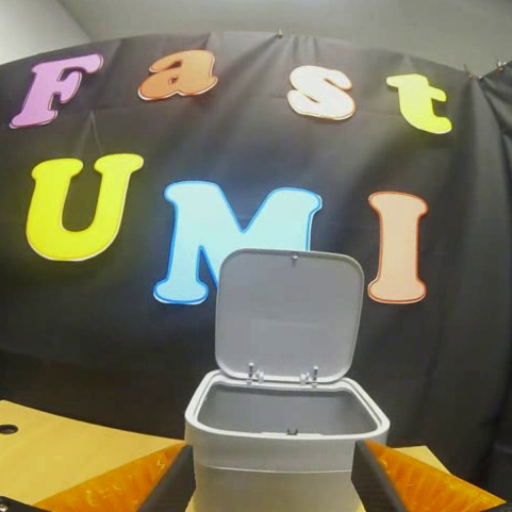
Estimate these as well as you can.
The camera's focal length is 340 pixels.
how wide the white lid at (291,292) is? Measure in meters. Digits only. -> 0.190
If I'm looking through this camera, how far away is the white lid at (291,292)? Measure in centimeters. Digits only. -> 42.9
